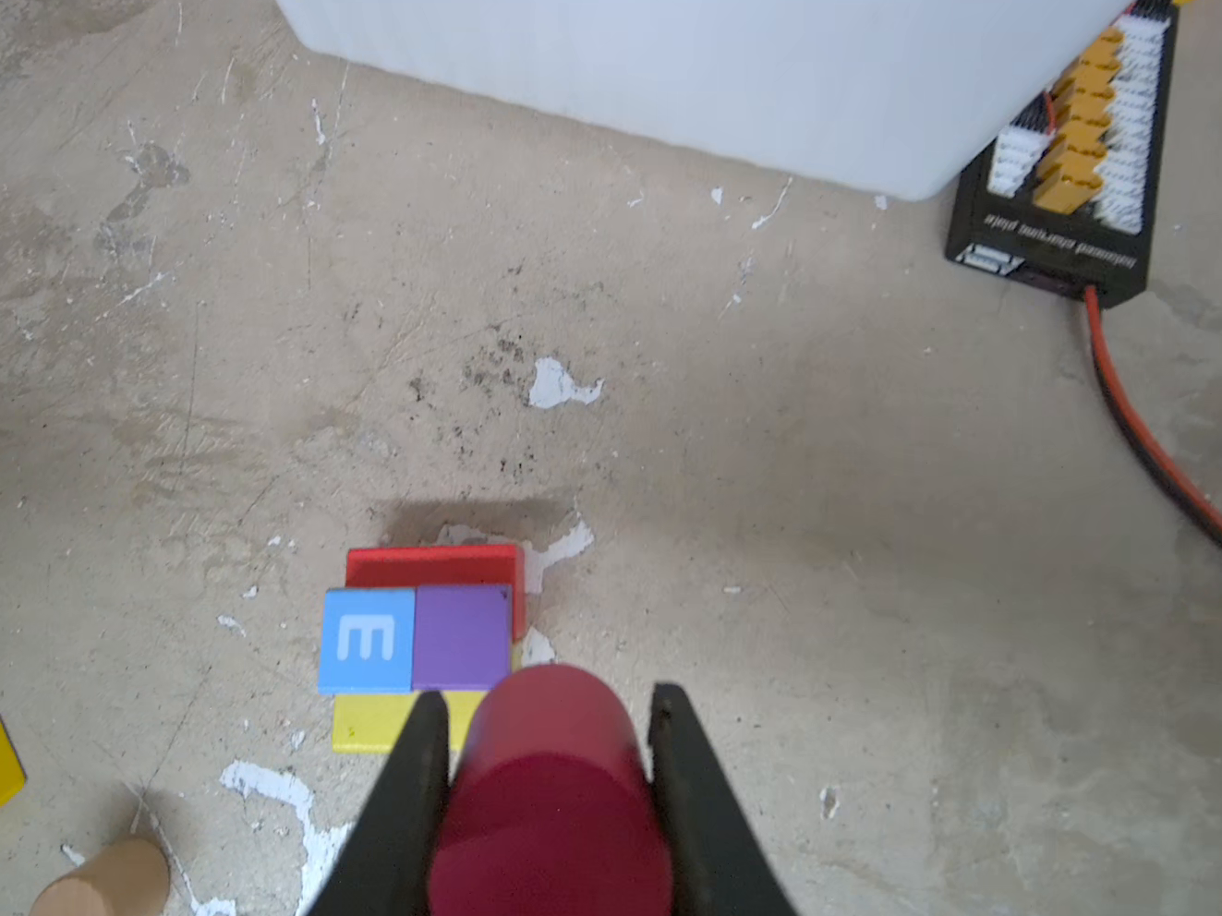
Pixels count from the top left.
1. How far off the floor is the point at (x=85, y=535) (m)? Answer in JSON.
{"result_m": 0.000}
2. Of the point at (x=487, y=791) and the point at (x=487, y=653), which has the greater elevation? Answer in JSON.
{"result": "point at (x=487, y=791)"}
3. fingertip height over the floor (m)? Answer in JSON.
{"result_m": 0.148}
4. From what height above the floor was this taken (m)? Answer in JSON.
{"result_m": 0.253}
